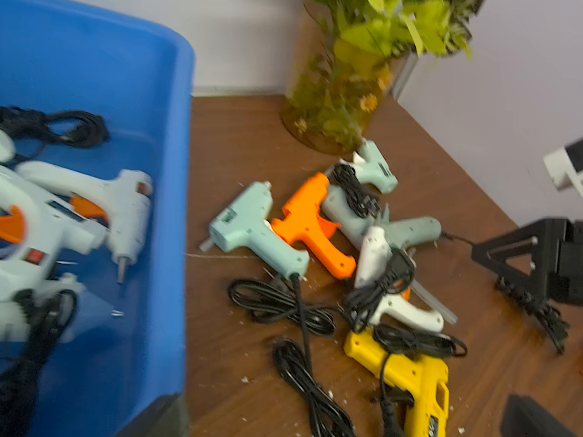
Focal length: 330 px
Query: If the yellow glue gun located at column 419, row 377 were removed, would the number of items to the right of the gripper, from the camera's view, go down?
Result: yes
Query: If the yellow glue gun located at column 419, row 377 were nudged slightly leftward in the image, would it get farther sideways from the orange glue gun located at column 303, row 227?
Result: no
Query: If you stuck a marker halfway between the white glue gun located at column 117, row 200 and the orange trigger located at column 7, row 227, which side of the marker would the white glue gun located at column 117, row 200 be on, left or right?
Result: right
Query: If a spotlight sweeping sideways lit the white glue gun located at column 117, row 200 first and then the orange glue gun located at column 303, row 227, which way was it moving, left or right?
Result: right
